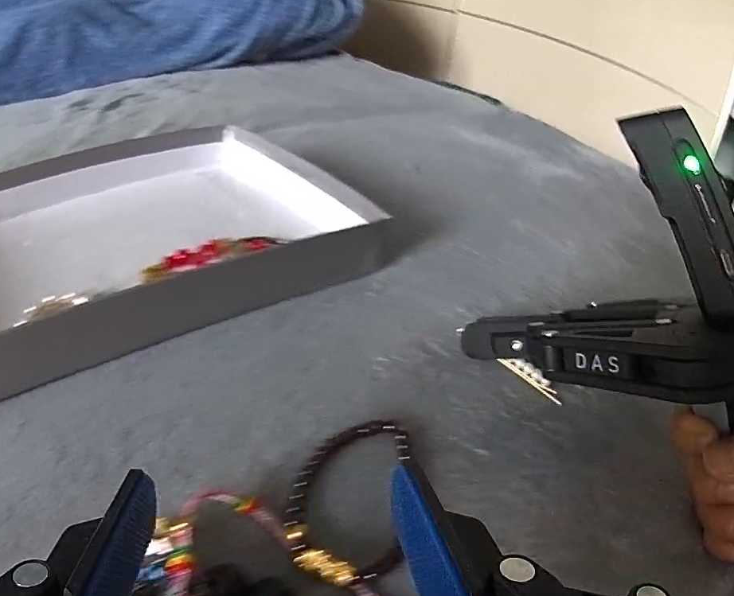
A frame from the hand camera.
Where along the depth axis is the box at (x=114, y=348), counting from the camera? 7.7in.
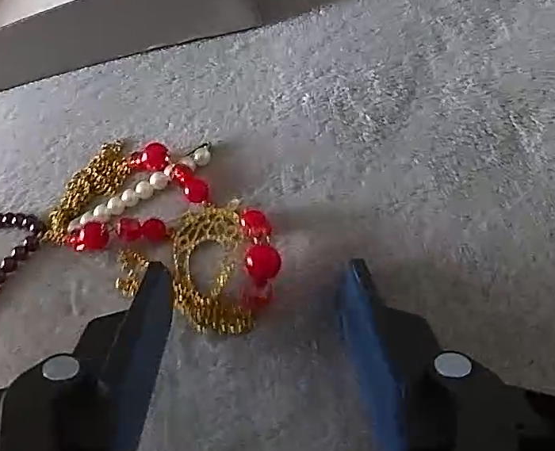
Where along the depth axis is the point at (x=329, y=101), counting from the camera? 6.5in.
